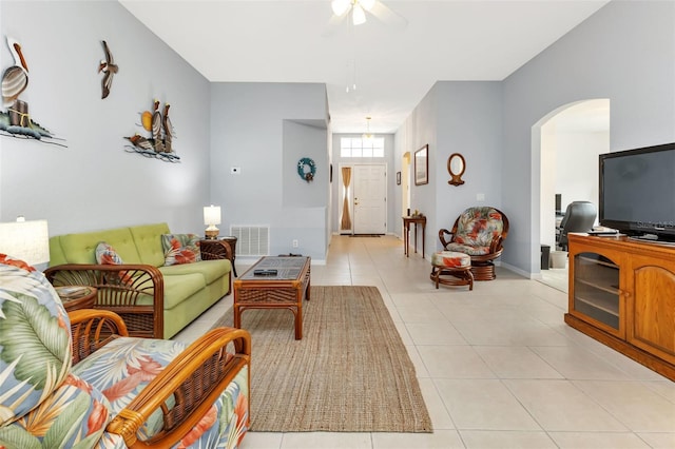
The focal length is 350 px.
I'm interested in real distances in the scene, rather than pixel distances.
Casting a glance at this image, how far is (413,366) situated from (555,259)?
4318 millimetres

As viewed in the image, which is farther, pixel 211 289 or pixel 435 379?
pixel 211 289

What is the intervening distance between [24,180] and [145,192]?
4.72 feet

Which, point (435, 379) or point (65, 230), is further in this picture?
point (65, 230)

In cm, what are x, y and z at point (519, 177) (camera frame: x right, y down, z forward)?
(257, -66, 494)

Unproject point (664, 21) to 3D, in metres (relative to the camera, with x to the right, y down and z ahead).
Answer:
(2.53, -1.57, 2.71)

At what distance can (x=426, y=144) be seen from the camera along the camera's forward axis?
6129 millimetres

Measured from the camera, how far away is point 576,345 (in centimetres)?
260

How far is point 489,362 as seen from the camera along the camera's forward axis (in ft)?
7.63

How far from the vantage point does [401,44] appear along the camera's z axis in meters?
4.18

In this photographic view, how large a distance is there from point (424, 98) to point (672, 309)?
5063mm

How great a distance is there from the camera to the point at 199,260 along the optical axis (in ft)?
12.4

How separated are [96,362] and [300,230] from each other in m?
4.40

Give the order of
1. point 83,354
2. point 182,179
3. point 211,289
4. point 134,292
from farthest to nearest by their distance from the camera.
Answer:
1. point 182,179
2. point 211,289
3. point 134,292
4. point 83,354

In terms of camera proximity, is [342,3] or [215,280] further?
[215,280]

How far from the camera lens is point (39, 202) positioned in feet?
8.09

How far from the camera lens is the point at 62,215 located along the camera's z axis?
8.83 ft

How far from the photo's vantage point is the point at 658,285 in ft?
7.17

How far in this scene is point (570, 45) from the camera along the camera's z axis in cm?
386

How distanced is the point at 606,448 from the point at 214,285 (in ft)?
10.4

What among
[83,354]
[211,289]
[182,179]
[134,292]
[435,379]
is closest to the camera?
[83,354]

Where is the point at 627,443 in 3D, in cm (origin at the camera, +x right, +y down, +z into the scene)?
(129, 97, 156)

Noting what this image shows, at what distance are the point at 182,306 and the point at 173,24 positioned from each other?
9.77 feet
